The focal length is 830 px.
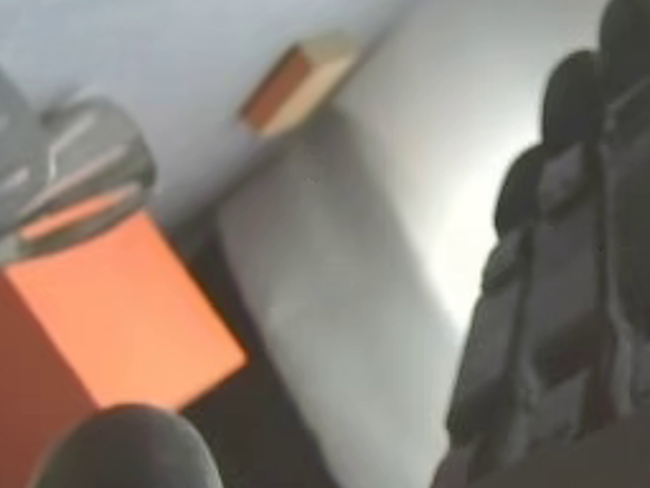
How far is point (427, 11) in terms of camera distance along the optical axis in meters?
0.416

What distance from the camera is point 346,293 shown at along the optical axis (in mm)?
521

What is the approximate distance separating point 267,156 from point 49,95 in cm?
20.4

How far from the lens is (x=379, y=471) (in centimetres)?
51.6

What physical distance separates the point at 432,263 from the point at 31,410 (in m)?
0.221

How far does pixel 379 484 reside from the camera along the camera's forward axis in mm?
515

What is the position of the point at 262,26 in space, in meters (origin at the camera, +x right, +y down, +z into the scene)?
(-0.022, -0.083, 0.345)

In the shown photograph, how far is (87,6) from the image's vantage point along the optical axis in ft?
0.887

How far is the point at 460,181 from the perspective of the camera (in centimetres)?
45.0

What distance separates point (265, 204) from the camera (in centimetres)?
52.9

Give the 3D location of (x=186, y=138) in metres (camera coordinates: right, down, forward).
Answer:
(-0.060, -0.047, 0.409)

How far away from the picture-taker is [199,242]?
57.0 cm

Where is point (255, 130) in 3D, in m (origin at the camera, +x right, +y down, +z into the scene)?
(-0.033, -0.057, 0.449)

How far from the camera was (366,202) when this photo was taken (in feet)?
1.622
